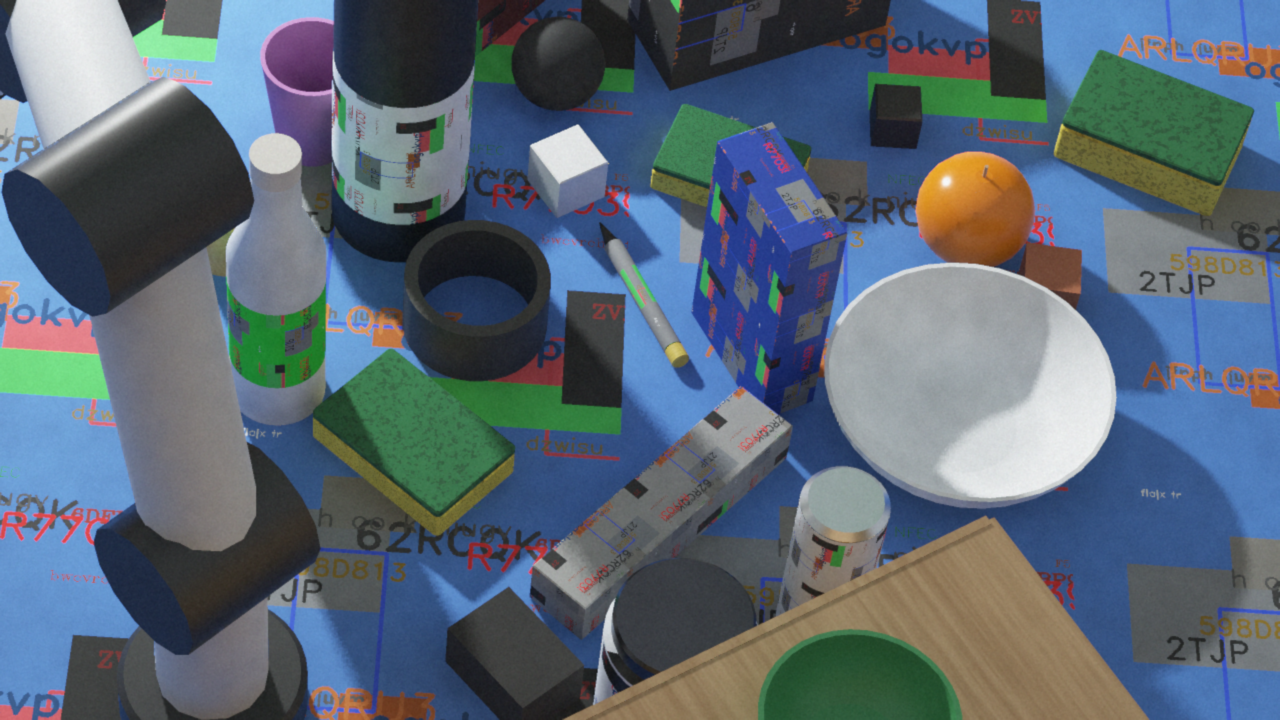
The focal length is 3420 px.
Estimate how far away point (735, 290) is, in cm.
213.4
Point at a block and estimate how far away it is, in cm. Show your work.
Location: (513, 660)
Edges: (478, 695), (549, 629)
Size in the image = sqrt((549 - 478)^2 + (695 - 629)^2) = 97 px
Real size ≈ 5.8 cm
Depth = focal length * real size / size in the image = 3420 * 5.8 / 97 = 204.5 cm
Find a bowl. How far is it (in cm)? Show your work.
Location: (969, 384)
Edges: (837, 320), (1097, 450)
Size in the image = sqrt((1097 - 837)^2 + (450 - 320)^2) = 291 px
Real size ≈ 18.3 cm
Depth = focal length * real size / size in the image = 3420 * 18.3 / 291 = 215.1 cm
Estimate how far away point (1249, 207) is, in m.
2.310
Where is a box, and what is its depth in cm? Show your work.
Location: (660, 510)
Edges: (547, 611), (772, 411)
Size in the image = sqrt((772 - 547)^2 + (611 - 411)^2) = 301 px
Real size ≈ 19.5 cm
Depth = focal length * real size / size in the image = 3420 * 19.5 / 301 = 221.6 cm
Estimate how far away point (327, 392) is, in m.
2.159
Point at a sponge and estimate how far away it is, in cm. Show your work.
Location: (1153, 132)
Edges: (1072, 100), (1234, 163)
Size in the image = sqrt((1234 - 1072)^2 + (163 - 100)^2) = 174 px
Real size ≈ 11.6 cm
Depth = focal length * real size / size in the image = 3420 * 11.6 / 174 = 228.0 cm
